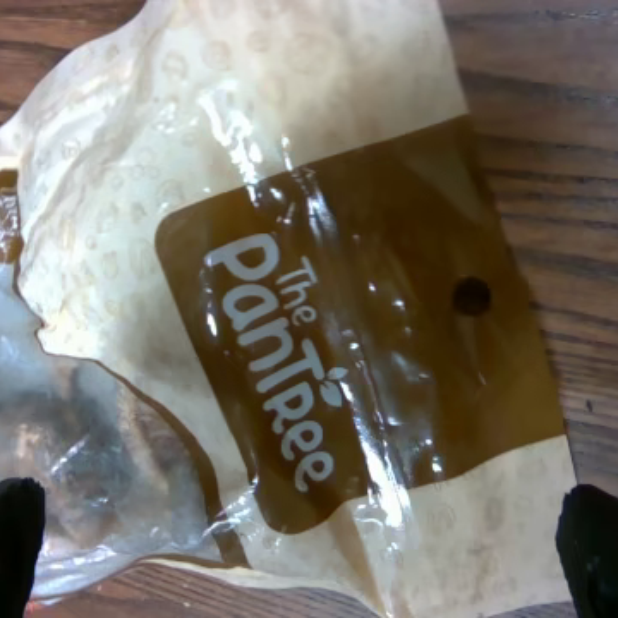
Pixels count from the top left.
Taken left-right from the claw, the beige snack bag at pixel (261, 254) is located 1 cm left.
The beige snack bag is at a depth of 12 cm.
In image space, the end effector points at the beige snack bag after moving up.
